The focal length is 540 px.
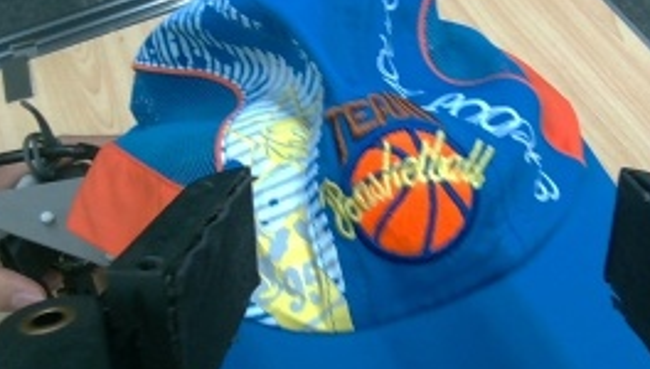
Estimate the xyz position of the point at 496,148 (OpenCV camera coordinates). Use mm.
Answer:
(45, -9, 137)

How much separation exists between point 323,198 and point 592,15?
1.557 ft

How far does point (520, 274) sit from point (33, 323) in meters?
0.112

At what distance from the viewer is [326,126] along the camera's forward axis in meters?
0.131

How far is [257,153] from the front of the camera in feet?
0.502

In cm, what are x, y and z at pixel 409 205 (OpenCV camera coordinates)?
(2.1, 0.5, 12.8)

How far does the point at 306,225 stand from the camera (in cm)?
14.6

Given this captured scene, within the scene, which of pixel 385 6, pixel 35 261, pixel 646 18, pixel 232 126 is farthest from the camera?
pixel 646 18

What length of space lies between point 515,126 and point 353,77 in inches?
1.92

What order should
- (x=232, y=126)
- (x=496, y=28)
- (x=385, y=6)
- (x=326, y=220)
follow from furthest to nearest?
(x=496, y=28), (x=385, y=6), (x=232, y=126), (x=326, y=220)

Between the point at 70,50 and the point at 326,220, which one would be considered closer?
the point at 326,220

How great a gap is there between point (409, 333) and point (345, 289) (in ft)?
0.066

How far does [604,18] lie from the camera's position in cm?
49.2

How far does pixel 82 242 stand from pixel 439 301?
8.04 inches

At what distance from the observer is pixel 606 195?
0.546 ft

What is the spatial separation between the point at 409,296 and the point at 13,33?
1409 mm

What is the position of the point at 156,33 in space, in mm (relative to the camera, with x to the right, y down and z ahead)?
(-58, -53, 193)

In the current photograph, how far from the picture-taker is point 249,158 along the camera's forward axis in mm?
154

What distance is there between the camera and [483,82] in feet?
0.549

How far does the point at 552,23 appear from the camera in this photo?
0.490m

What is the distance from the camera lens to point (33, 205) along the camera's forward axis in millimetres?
265

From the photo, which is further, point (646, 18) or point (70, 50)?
point (646, 18)

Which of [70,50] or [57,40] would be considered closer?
[70,50]
